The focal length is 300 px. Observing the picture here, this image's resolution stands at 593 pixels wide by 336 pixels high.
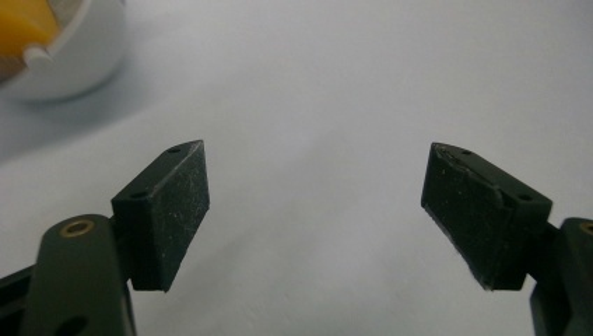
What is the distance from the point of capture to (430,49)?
9.22 inches

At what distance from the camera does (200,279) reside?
141 mm

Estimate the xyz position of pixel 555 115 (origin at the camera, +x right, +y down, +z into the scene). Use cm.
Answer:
(19.1, -3.9, 22.2)

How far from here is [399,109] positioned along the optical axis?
0.203 m

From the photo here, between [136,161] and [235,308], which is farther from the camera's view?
[136,161]

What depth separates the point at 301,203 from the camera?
0.540 feet

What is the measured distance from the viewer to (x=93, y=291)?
5.4 cm

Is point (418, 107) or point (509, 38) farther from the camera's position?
point (509, 38)

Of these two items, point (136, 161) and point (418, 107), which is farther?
point (418, 107)

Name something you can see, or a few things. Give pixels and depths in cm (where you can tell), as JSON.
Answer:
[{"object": "bowl", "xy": [77, 56], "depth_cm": 14.0}, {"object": "yellow block", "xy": [24, 21]}]

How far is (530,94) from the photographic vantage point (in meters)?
0.228

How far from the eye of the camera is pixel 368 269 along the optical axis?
15.4 centimetres

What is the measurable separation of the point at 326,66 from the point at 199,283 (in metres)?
0.157

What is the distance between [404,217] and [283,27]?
0.158 meters

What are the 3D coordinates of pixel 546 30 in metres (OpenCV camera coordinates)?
(0.219, -0.121, 0.265)

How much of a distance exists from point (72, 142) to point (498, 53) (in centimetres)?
30.6

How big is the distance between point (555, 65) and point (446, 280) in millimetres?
215

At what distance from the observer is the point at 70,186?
15.2 cm
